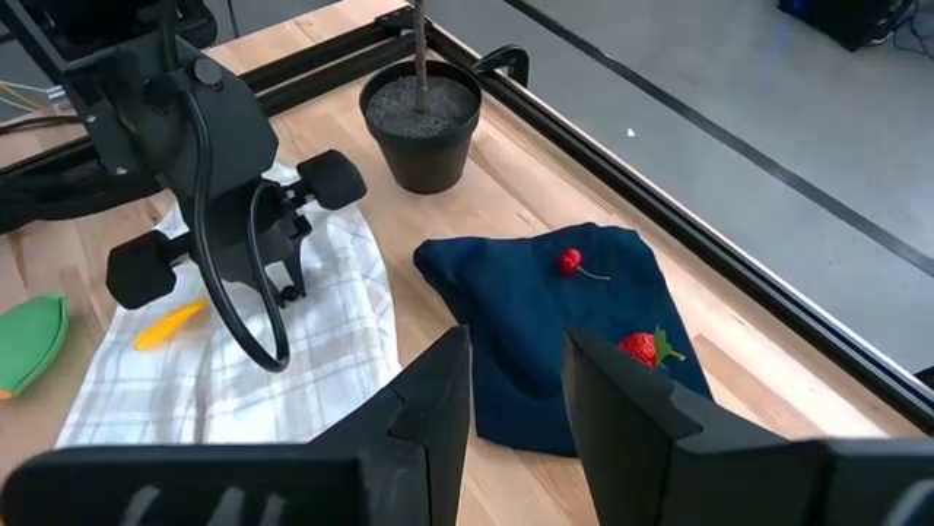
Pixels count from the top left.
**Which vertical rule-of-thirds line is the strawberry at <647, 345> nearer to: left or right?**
right

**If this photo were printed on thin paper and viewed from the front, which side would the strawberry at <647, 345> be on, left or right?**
right

